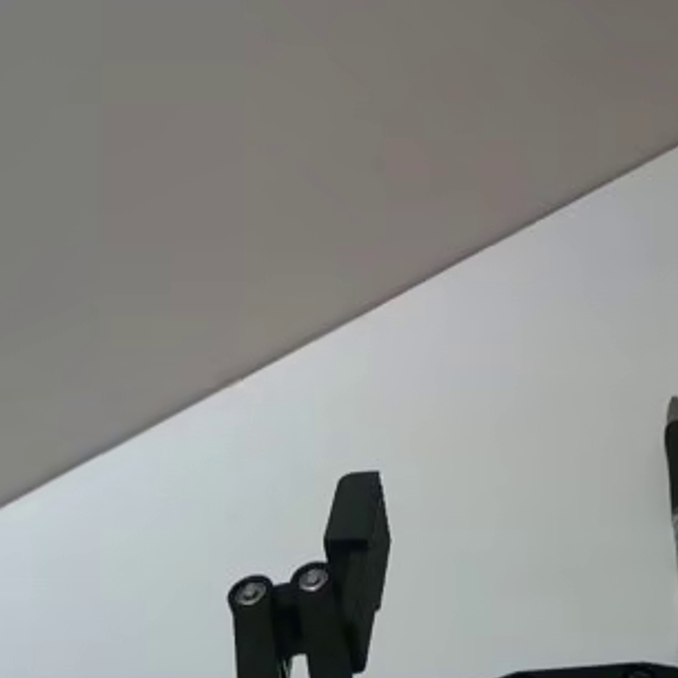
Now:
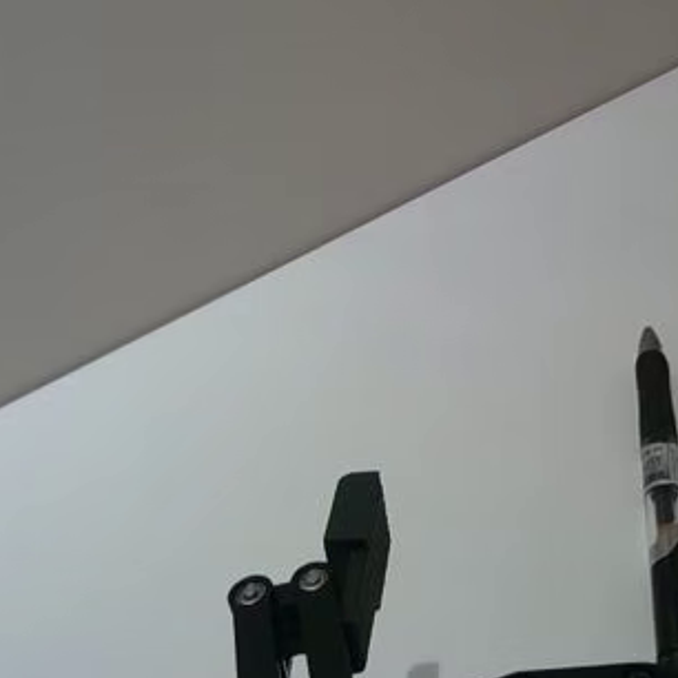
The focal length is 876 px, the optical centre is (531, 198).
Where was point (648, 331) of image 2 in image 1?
[674, 401]
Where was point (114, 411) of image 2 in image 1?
[164, 482]
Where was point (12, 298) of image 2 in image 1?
[67, 373]
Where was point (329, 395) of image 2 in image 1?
[370, 466]
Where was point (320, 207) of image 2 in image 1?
[355, 280]
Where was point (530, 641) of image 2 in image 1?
out of view
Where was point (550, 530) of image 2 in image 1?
[588, 598]
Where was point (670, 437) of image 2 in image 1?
out of view
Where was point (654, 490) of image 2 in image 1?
out of view
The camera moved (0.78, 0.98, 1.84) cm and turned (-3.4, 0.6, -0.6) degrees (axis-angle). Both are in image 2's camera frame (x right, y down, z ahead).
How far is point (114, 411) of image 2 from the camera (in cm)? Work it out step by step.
Match in image 1: (164, 482)
Lens distortion: small
Without the rotation = (164, 482) rotated by (3.4, -0.6, 0.6) degrees = (157, 423)
Disparity in x = 157 - 114 = 43 px
Pixels from centre = 157 - 531 = -374 px
Depth = (focal length · move right - pixels from centre · move ahead) / disparity = (876 · 0.78 - (-374) · 1.84) / 43 = (683.28 - (-688.16)) / 43 = 1371.44 / 43 = 31.9 cm
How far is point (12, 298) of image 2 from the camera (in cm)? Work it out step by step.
Match in image 1: (67, 373)
Lens distortion: small
Without the rotation = (67, 373) rotated by (3.4, -0.6, 0.6) degrees = (58, 315)
Disparity in x = 58 - 12 = 46 px
Pixels from centre = 58 - 531 = -473 px
Depth = (focal length · move right - pixels from centre · move ahead) / disparity = (876 · 0.78 - (-473) · 1.84) / 46 = (683.28 - (-870.32)) / 46 = 1553.6 / 46 = 33.8 cm
